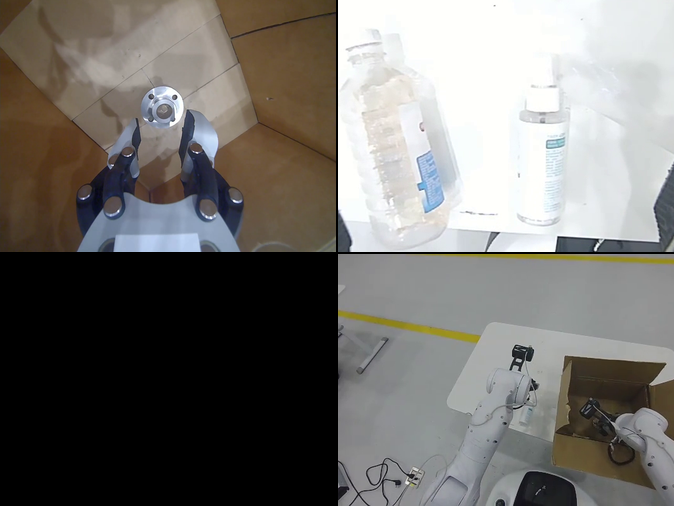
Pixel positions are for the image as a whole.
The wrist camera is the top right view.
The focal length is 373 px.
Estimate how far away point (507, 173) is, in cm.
34.5
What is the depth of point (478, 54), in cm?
32.6
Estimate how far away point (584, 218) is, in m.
0.345
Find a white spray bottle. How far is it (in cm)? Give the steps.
Location: (542, 160)
Endpoints: (535, 225), (546, 58)
Apparent span = √((546 - 535)² + (225 - 58)²) = 167 px
True span ≈ 14.1 cm
Depth = focal length × true span / apparent span = 373 × 14.1 / 167 = 31.5 cm
